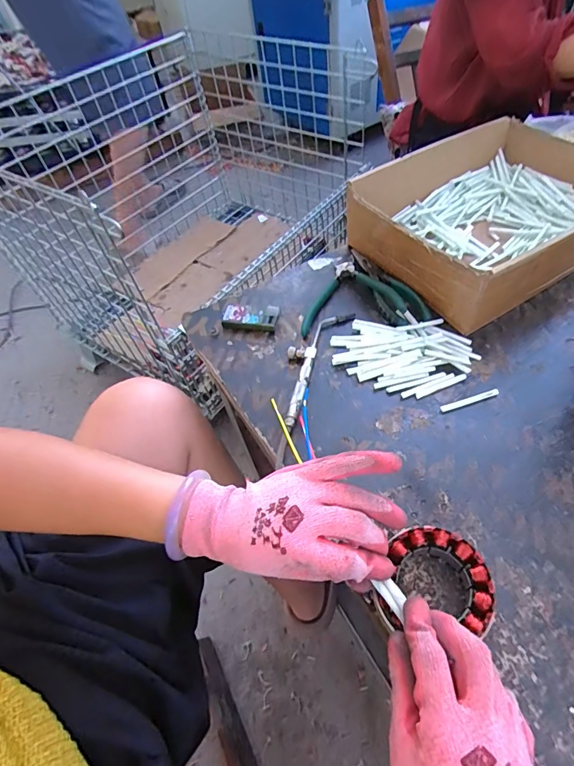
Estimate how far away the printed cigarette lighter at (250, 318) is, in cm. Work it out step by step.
Endpoints: (222, 316), (277, 319)
Real span: about 6.9 cm
Span in pixels = sqrt((277 - 222)^2 + (319 - 316)^2) = 55 px
Focal length: about 410 px
Distance = focal length * real span / span in pixels = 410 * 6.9 / 55 = 51.4 cm
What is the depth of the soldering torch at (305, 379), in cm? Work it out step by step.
Endpoints: (353, 314), (288, 432)
Real span: about 15.3 cm
Span in pixels = sqrt((353 - 288)^2 + (432 - 314)^2) = 135 px
Distance = focal length * real span / span in pixels = 410 * 15.3 / 135 = 46.5 cm
